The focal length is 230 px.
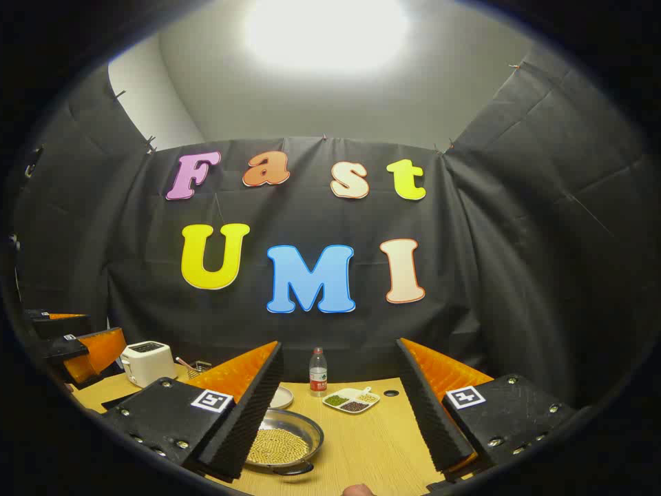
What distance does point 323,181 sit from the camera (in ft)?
3.370

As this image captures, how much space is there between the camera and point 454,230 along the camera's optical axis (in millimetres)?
850

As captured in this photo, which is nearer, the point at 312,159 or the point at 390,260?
the point at 390,260

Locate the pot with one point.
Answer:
(281, 441)

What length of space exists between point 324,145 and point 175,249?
3.291ft

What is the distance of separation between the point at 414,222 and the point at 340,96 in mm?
2062

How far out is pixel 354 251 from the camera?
0.905 metres

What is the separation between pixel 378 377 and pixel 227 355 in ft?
2.049

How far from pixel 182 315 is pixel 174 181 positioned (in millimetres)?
784

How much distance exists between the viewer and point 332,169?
106.7 cm

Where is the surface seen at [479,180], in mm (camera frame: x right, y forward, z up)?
(653, 767, 344)

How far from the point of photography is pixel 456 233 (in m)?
0.840

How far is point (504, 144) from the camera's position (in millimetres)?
559

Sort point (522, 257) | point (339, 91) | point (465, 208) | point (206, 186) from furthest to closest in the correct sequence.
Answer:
point (339, 91), point (206, 186), point (465, 208), point (522, 257)

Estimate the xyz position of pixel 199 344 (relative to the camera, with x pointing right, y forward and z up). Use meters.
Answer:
(-0.566, 0.739, -0.461)

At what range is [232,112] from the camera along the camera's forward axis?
6.707 feet

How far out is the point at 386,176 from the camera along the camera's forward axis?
1.050m

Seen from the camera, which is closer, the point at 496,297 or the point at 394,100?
the point at 496,297
